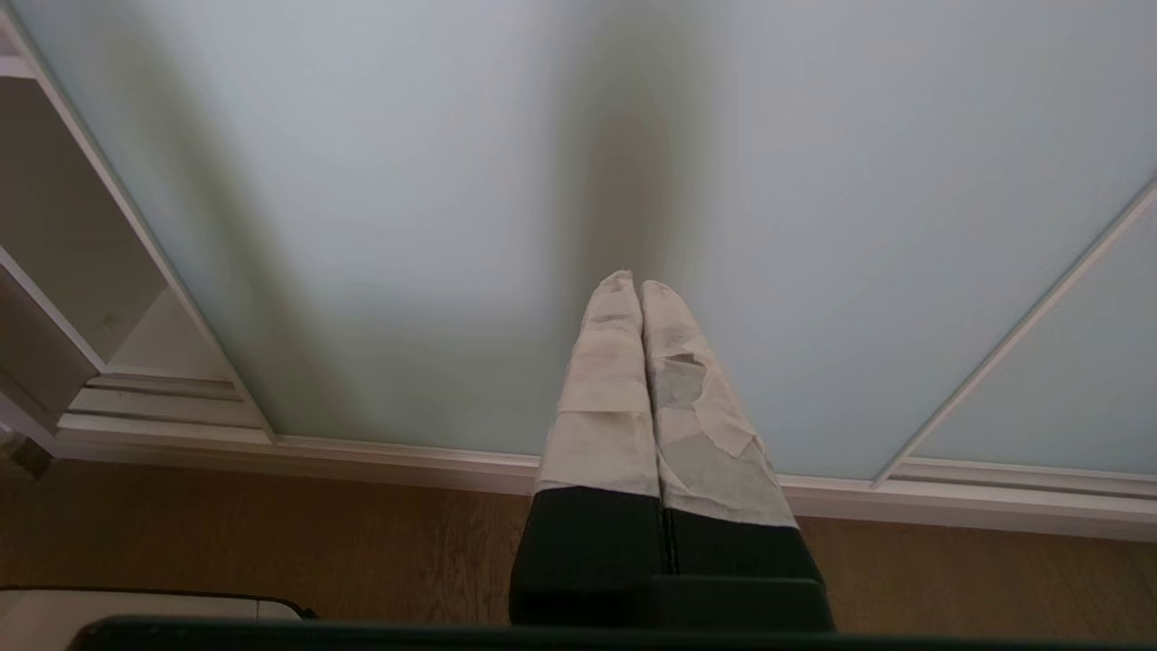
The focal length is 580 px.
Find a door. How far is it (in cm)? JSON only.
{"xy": [542, 182], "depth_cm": 46.4}
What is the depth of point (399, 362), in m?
0.662
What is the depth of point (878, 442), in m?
0.759
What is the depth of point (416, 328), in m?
0.613
